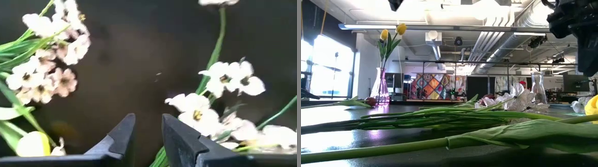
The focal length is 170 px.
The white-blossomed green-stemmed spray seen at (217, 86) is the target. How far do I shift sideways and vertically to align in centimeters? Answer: 6.0 cm right, 1.0 cm up
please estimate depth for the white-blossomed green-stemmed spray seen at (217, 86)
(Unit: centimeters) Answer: About 14.5 cm
